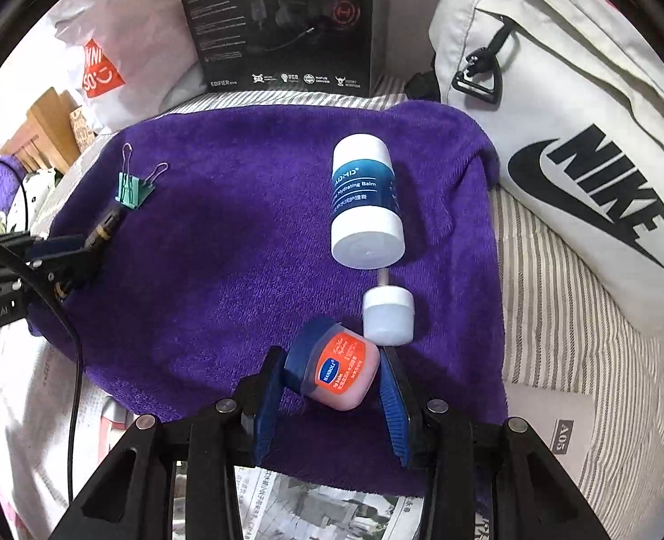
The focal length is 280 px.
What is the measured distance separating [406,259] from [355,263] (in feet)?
0.099

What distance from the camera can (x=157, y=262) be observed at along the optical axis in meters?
0.156

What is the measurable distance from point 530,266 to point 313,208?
5.87 inches

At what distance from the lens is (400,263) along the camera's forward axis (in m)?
0.147

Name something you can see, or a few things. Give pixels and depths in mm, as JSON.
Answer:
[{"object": "small pink jar", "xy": [338, 369], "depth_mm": 103}, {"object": "small white cap", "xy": [388, 315], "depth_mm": 114}]

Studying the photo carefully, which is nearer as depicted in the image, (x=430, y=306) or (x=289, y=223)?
(x=430, y=306)

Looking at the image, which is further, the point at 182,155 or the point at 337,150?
the point at 182,155

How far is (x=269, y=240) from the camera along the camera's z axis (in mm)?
159

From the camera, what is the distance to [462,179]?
14.9 centimetres

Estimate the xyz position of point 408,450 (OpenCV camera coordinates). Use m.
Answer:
(0.021, 0.048, 0.060)

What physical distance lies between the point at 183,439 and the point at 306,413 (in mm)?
64

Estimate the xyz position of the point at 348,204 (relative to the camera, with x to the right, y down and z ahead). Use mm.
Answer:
(8, -31, 126)

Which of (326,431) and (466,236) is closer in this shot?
(326,431)

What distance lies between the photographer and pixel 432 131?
16.0 centimetres

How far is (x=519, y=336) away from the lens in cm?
12.9

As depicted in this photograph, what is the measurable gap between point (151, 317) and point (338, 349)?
0.384ft

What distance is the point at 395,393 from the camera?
8.3 cm

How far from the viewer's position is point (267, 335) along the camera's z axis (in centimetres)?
13.2
